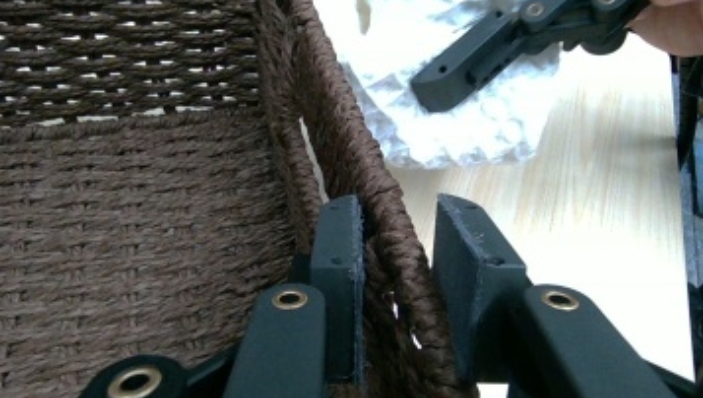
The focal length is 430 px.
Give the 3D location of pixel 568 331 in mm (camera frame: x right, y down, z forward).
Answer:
(31, 19, 61)

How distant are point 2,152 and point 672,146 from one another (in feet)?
1.436

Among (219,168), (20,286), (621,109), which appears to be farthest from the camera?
(621,109)

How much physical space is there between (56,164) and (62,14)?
7.7 centimetres

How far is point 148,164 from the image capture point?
0.239 metres

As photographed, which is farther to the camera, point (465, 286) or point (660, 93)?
point (660, 93)

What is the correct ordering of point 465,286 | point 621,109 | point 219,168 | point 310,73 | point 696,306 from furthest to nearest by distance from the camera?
point 621,109
point 696,306
point 219,168
point 310,73
point 465,286

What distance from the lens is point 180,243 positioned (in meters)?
0.217

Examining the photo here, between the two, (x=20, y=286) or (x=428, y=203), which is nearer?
(x=20, y=286)

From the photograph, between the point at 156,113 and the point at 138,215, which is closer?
the point at 138,215

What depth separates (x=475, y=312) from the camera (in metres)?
0.073

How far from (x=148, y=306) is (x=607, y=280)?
0.244 meters

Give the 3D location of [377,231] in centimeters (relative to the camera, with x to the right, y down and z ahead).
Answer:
(0.6, 0.8, 9.9)

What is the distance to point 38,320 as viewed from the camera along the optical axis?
189 mm

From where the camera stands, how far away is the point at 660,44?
0.217m

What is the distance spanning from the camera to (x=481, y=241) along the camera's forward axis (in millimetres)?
77

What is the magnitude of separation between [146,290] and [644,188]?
12.33 inches

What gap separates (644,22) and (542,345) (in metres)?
0.225

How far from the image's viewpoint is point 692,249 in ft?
3.562

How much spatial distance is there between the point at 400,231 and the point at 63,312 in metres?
0.177

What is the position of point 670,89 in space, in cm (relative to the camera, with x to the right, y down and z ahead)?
(27.2, -9.3, 35.7)

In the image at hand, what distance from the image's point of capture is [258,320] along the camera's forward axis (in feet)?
0.216

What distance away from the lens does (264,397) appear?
0.169ft
